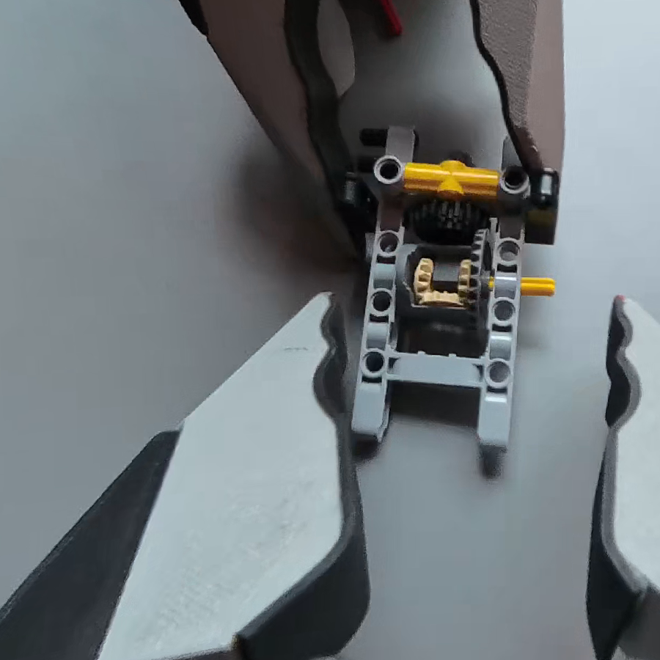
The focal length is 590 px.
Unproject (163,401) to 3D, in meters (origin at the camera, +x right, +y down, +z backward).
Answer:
(-0.040, 0.020, -0.173)

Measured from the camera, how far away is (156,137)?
20.8 centimetres

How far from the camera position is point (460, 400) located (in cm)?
15.6

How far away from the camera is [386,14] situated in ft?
0.693

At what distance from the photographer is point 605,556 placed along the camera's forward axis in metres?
0.066

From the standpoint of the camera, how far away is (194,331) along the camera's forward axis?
0.589 feet

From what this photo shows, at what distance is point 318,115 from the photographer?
15.9 cm

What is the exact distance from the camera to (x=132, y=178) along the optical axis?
0.667 ft

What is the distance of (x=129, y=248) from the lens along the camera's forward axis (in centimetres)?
19.4

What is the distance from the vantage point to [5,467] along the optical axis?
175 millimetres
